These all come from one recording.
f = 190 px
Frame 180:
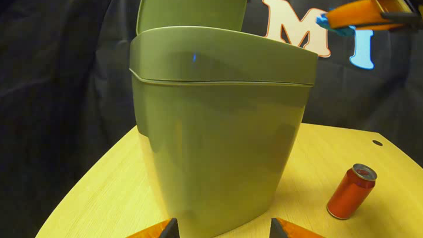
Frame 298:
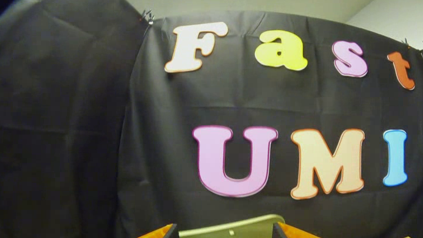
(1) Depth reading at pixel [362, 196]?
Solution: About 486 mm.
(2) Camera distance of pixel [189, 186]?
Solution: About 633 mm.
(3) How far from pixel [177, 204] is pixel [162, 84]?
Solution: About 541 mm.
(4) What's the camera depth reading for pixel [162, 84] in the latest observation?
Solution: About 736 mm.
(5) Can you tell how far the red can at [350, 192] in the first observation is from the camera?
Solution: About 211 mm.
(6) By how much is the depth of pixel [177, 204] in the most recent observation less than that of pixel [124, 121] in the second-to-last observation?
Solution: 163 mm.
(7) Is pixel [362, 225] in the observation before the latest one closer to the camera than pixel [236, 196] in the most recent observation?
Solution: Yes.
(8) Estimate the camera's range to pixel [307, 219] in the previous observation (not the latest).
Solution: About 242 mm.
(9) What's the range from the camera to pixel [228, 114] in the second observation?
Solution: About 659 mm.
